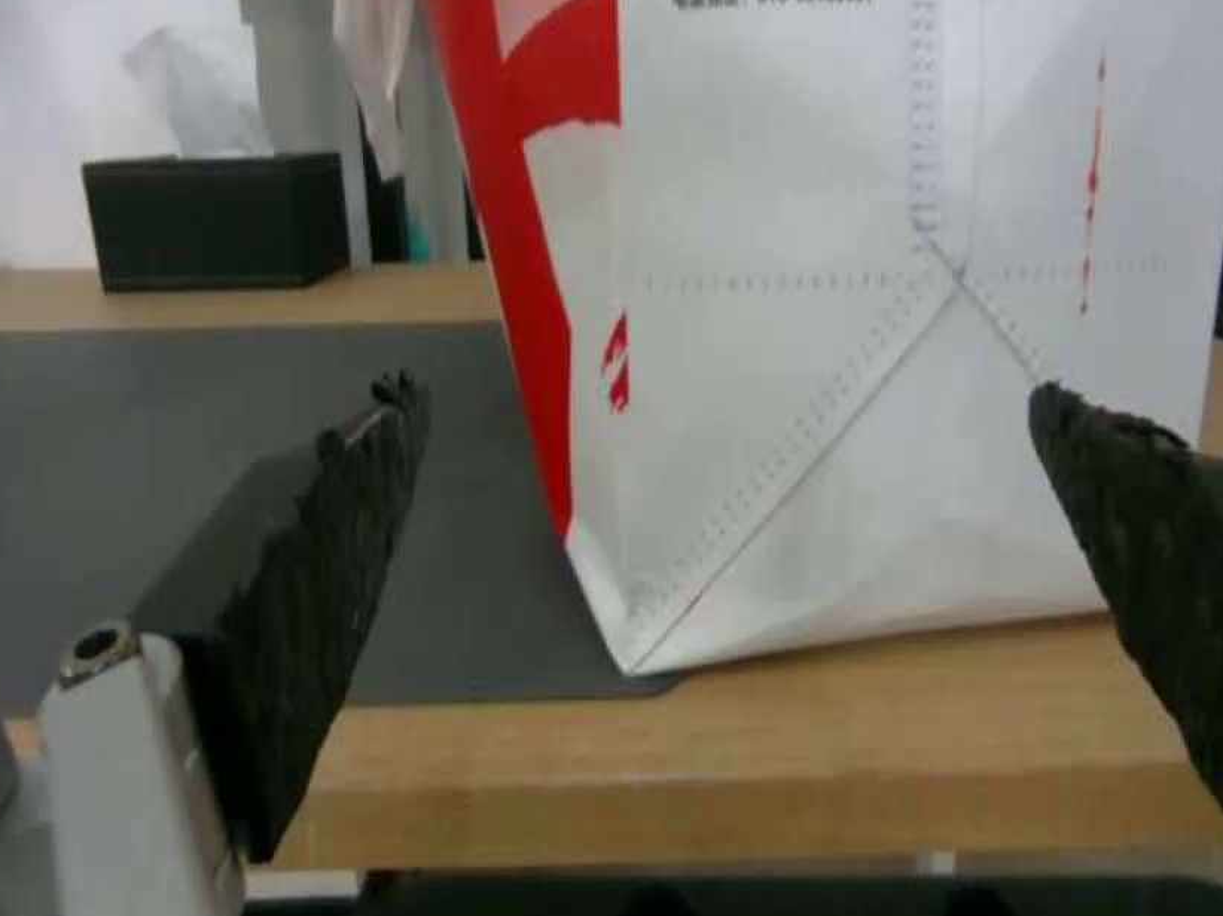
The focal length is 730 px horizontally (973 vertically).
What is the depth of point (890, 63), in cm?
19.5
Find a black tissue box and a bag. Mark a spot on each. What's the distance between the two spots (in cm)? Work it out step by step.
Black tissue box: pixel (214, 217), depth ≈ 70.2 cm
Bag: pixel (845, 241), depth ≈ 20.1 cm
Gap across the image ≈ 50.6 cm
Depth gap = 70.2 - 20.1 = 50.1 cm
Straight-line distance = sqrt(gap across the image^2 + depth gap^2) = sqrt(50.6^2 + 50.1^2) = 71.2 cm
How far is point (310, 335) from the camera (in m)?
0.581
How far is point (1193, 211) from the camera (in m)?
0.213
